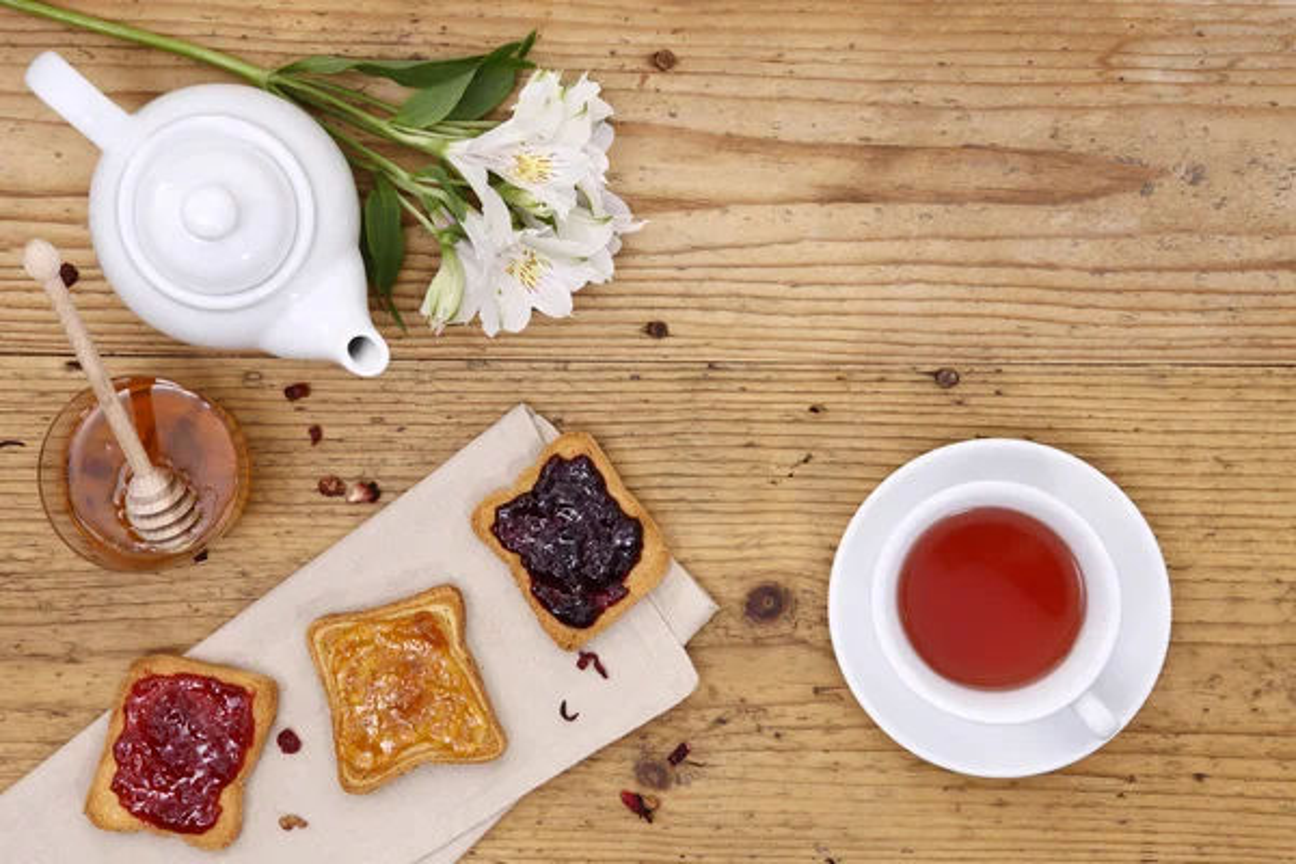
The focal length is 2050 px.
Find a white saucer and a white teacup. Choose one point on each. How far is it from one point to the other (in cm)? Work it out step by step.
White saucer: at (1001, 739), depth: about 89.5 cm
White teacup: at (1065, 672), depth: about 86.9 cm
Offset across the image: about 4.0 cm
Depth offset = 89.5 - 86.9 = 2.6 cm
Total distance = sqrt(offset across the image^2 + depth offset^2) = sqrt(4.0^2 + 2.6^2) = 4.8 cm
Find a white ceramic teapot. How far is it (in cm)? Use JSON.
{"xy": [225, 217], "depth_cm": 78.5}
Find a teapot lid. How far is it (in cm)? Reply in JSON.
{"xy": [214, 212], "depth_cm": 78.3}
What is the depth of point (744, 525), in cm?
91.3
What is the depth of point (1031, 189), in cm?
90.0
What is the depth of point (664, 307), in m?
0.906
